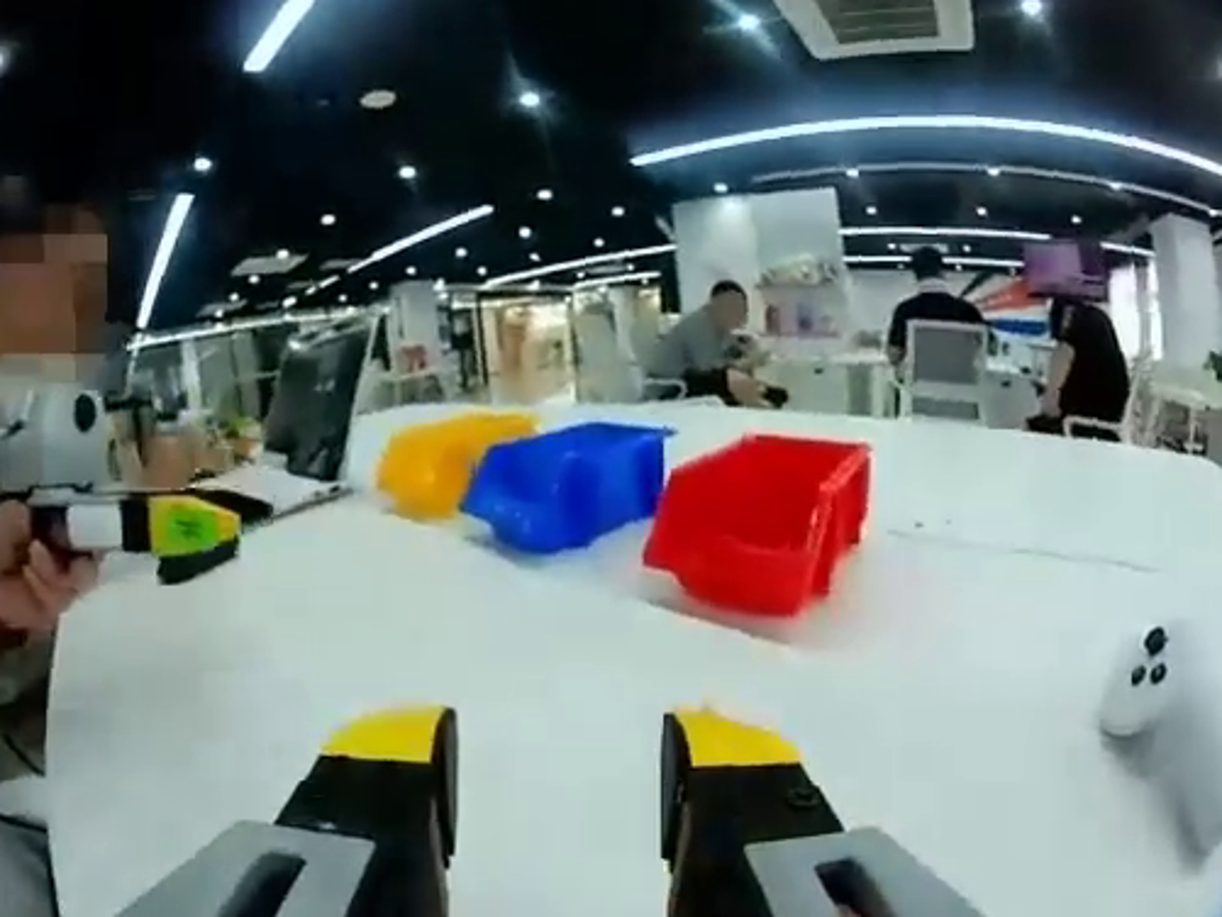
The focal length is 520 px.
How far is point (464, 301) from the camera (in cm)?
469.9
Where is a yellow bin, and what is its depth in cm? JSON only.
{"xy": [430, 462], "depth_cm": 53.4}
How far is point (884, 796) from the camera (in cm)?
14.2
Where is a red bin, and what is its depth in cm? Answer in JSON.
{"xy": [759, 515], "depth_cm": 39.0}
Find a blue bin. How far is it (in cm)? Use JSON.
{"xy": [554, 491], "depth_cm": 39.9}
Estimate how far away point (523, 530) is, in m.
0.41
